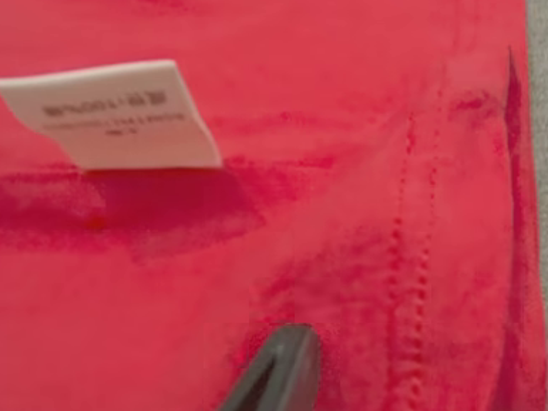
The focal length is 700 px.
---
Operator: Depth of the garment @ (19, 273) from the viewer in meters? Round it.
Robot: 0.16
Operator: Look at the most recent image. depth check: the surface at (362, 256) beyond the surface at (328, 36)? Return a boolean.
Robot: False
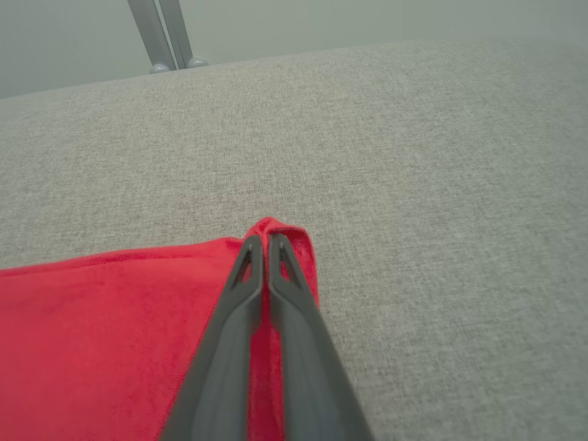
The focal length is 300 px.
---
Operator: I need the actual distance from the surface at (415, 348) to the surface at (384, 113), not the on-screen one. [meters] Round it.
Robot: 0.14
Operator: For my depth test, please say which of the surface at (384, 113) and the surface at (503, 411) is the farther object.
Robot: surface at (384, 113)
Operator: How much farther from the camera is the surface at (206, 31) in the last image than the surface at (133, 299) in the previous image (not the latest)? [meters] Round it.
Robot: 0.33
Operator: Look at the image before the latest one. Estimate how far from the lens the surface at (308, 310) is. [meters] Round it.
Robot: 0.11
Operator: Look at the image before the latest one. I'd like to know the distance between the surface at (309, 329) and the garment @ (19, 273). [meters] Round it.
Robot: 0.08
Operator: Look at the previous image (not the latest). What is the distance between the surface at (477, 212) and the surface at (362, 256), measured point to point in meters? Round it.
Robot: 0.02
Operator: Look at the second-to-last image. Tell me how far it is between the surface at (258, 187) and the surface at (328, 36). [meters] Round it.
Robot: 0.06
